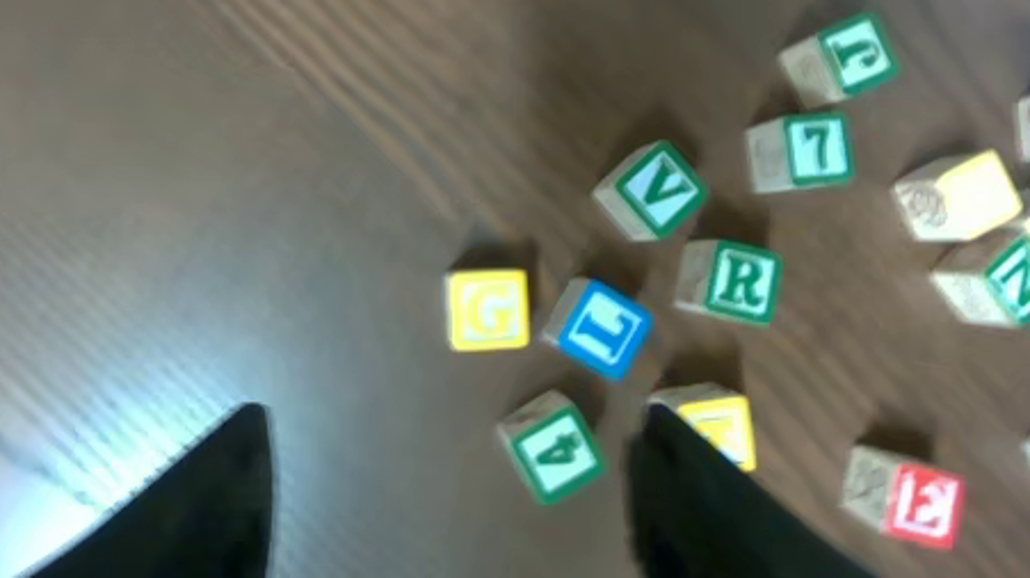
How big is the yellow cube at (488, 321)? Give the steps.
Real size: about 3.1 cm
Endpoints: (488, 270), (488, 350)
Size in pixels = 350 - 270 = 80 px
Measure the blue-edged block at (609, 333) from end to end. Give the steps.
Real size: about 3.6 cm
Endpoints: (558, 306), (639, 349)
Size in pixels = sqrt((639 - 558)^2 + (349 - 306)^2) = 92 px
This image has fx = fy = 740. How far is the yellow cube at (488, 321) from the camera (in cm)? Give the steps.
Depth = focal length * real size / size in pixels = 740 * 3.1 / 80 = 28.7 cm
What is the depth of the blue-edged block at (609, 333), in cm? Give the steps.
Depth = focal length * real size / size in pixels = 740 * 3.6 / 92 = 29.0 cm
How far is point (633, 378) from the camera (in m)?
0.325
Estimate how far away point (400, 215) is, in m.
0.321
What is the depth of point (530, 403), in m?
0.315
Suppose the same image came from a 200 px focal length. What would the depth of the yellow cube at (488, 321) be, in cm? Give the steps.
Depth = focal length * real size / size in pixels = 200 * 3.1 / 80 = 7.8 cm
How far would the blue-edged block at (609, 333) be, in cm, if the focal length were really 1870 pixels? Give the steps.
Depth = focal length * real size / size in pixels = 1870 * 3.6 / 92 = 73.2 cm
